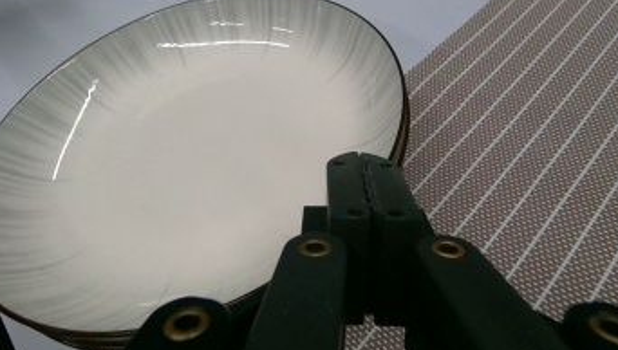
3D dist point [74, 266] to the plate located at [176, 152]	7.2cm
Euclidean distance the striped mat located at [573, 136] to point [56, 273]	23.7cm
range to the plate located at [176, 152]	21.3cm
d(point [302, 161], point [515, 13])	16.8cm
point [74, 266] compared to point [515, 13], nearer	point [74, 266]
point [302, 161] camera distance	19.4cm
